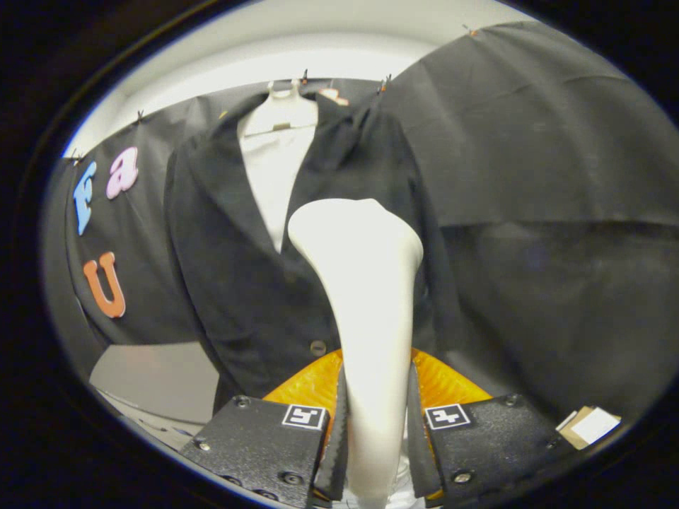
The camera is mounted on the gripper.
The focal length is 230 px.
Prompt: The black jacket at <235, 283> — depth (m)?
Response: 0.260

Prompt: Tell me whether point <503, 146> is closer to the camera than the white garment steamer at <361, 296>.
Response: No

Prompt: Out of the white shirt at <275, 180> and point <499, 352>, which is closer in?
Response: white shirt at <275, 180>

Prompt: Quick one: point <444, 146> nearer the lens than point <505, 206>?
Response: No

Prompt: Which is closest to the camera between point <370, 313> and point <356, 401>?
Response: point <356, 401>

